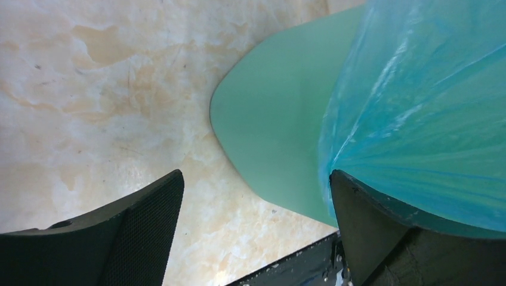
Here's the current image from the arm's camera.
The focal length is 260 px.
**Operator check: the blue trash bag at (394, 118) left or right of TCP?**
Right

**Forward distance along the approach axis, fingertips to the blue trash bag at (394, 118) in inches? A rough figure will do.**
Approximately 1 inch

